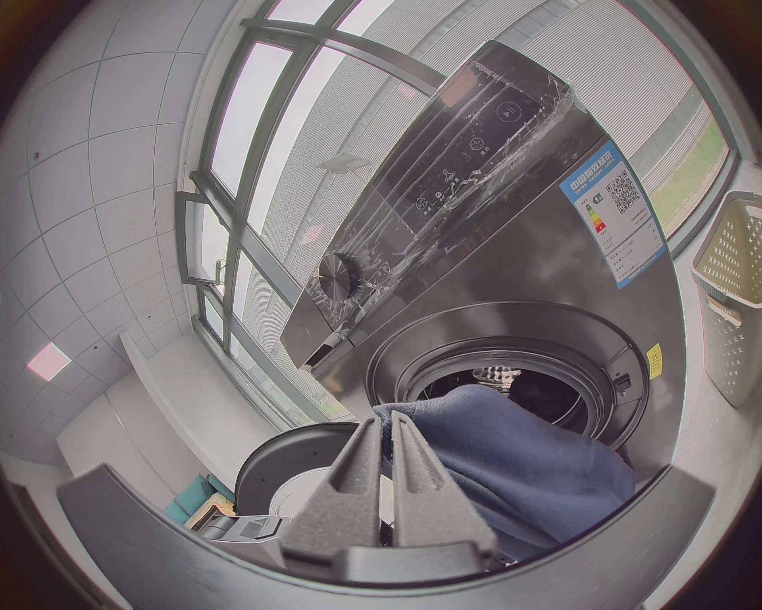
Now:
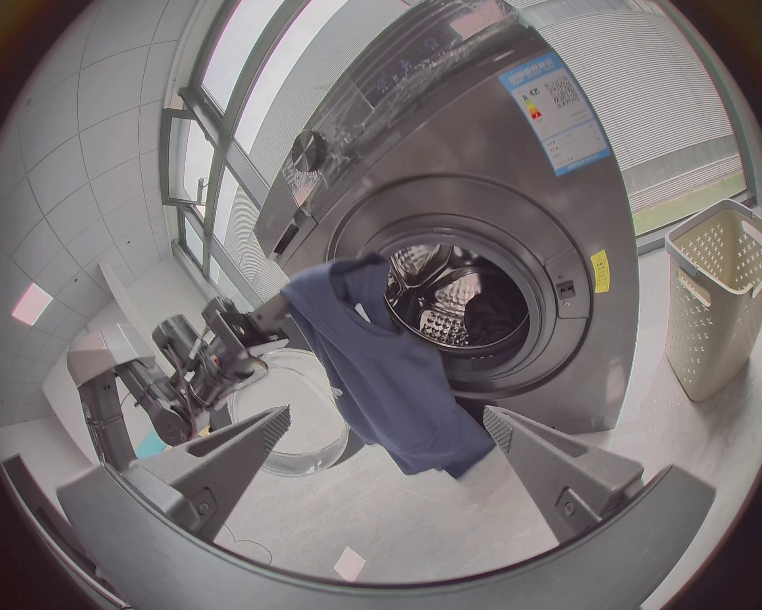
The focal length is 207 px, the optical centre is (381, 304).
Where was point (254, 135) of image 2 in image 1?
[264, 216]
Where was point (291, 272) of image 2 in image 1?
[328, 384]
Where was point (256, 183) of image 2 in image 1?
[269, 262]
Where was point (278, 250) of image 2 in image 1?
[310, 363]
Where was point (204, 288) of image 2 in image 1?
[225, 363]
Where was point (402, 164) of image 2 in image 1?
[451, 294]
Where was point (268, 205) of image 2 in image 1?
[295, 320]
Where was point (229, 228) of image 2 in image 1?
[246, 305]
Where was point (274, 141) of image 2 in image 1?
[285, 226]
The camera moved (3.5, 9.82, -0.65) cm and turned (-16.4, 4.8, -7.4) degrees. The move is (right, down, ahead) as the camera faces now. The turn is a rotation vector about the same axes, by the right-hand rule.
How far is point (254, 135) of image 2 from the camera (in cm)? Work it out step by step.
In image 1: (264, 216)
Lens distortion: too large to triangulate
Estimated depth: about 105.0 cm
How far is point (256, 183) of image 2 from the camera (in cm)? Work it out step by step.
In image 1: (269, 262)
Lens distortion: too large to triangulate
Estimated depth: about 121.4 cm
